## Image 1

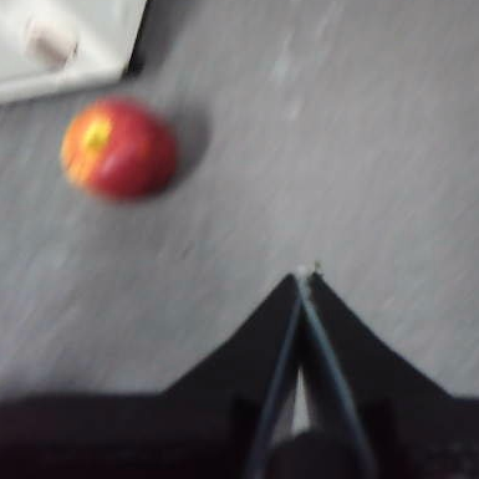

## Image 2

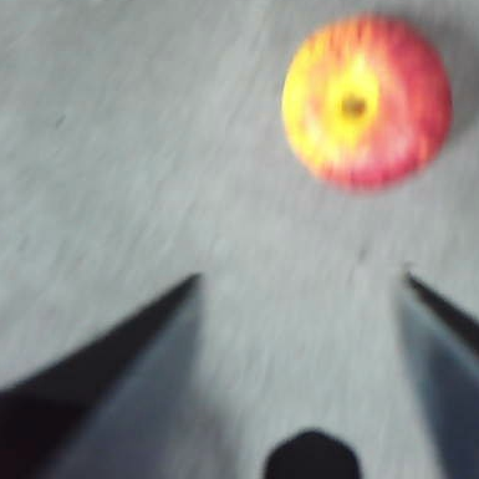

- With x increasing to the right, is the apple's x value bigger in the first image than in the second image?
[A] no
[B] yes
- A
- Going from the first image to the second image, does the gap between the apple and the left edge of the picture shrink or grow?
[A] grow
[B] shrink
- A
